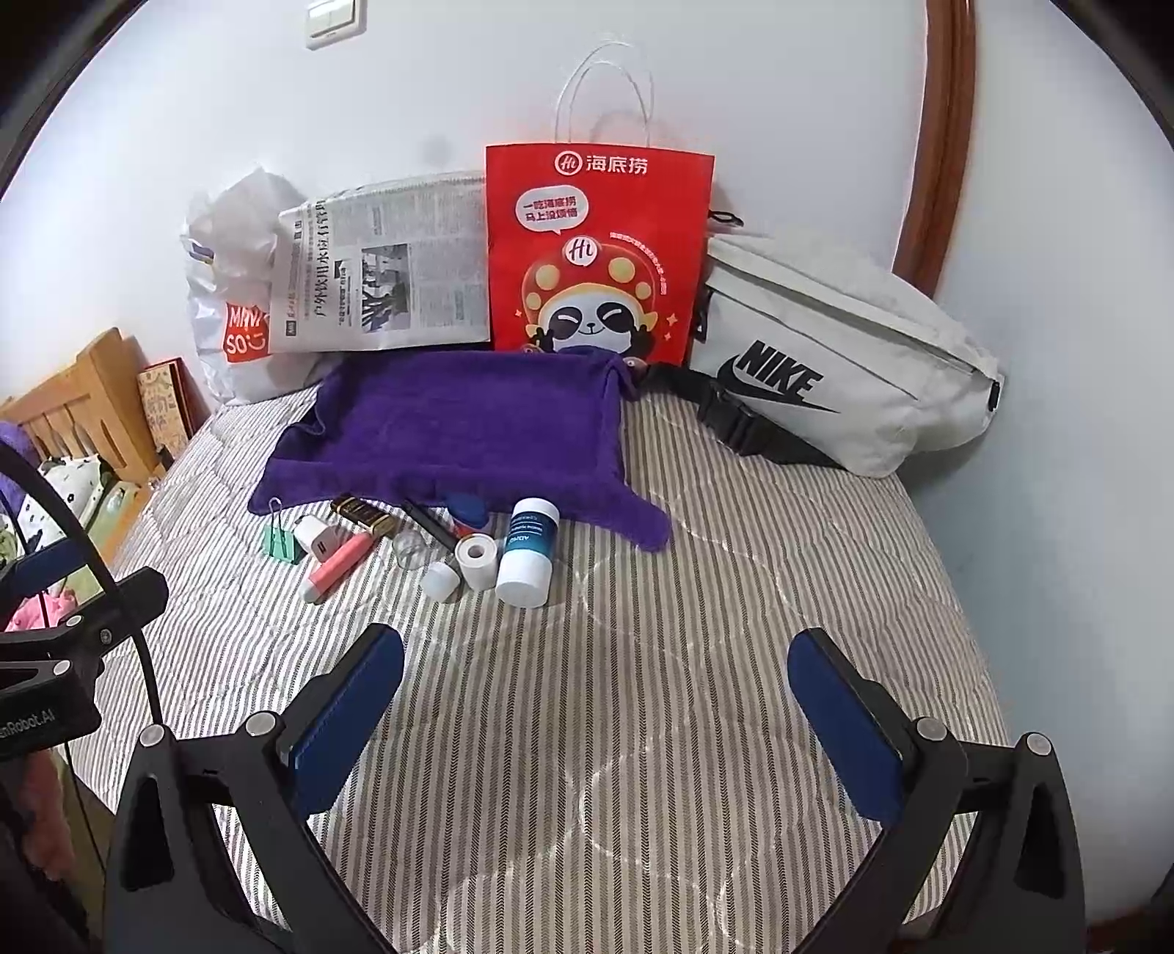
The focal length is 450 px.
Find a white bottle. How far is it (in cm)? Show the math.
Position in the image: (525, 551)
Edges: (518, 607), (539, 498)
Size in the image = sqrt((539 - 518)^2 + (607 - 498)^2) = 111 px
True size: about 8.0 cm
Distance from the camera = focal length * true size / size in the image = 450 * 8.0 / 111 = 32.4 cm
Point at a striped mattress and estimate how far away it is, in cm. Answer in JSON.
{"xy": [660, 696], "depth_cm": 26.1}
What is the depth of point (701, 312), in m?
0.459
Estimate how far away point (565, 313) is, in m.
0.461
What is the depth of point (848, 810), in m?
0.198
